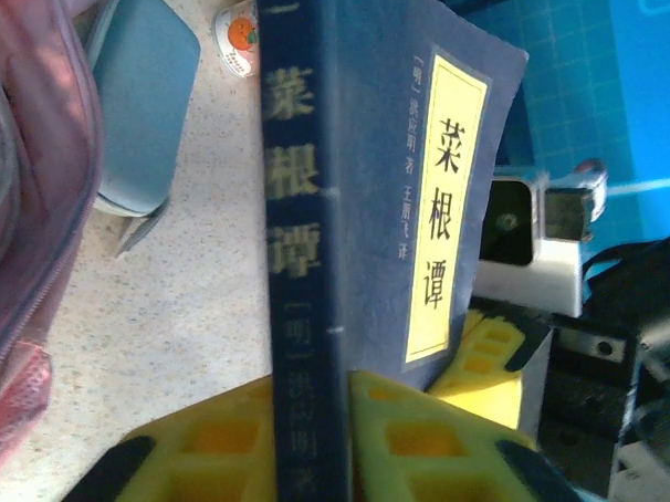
The gripper needs to line up with the book; what side-to-side move does that take? Use a full sentence. With respect to the gripper tips, the lateral displacement of the book is 1.5 cm right.
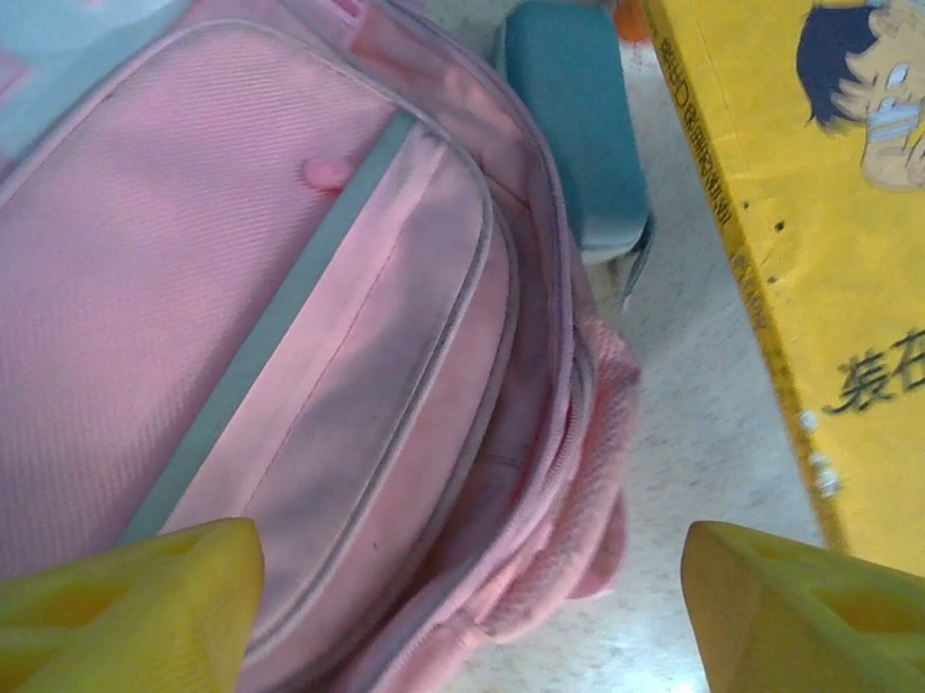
The gripper needs to line up with the yellow book located at (798, 94); what side-to-side move does that take? Use a full sentence. With respect to the gripper tips, the lateral displacement of the yellow book located at (798, 94) is 9.2 cm right.
